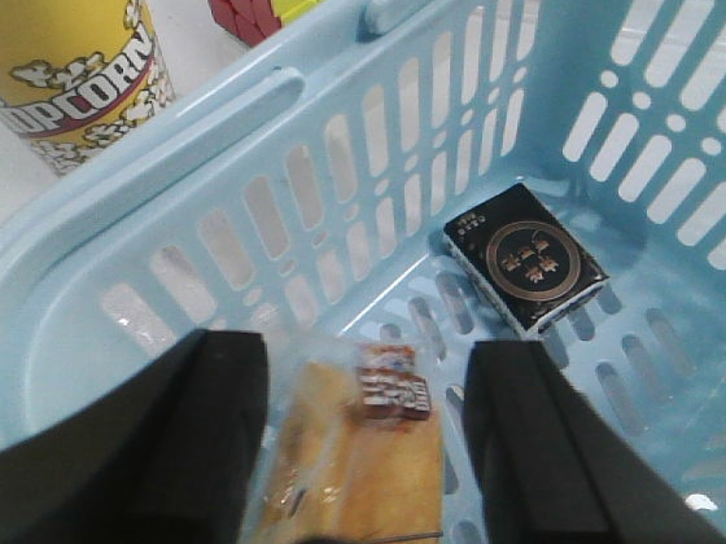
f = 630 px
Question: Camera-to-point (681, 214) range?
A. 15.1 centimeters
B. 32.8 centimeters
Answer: B. 32.8 centimeters

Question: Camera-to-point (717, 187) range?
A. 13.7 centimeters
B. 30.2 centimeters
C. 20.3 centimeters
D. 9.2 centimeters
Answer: B. 30.2 centimeters

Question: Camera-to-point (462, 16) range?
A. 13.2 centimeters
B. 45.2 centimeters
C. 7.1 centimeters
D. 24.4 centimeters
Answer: D. 24.4 centimeters

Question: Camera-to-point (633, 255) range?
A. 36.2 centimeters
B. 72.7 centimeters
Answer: A. 36.2 centimeters

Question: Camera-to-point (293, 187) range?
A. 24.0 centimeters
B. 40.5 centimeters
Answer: A. 24.0 centimeters

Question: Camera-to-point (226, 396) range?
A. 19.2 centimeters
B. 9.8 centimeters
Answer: B. 9.8 centimeters

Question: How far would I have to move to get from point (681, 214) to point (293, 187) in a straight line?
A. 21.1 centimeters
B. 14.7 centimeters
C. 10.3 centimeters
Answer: A. 21.1 centimeters

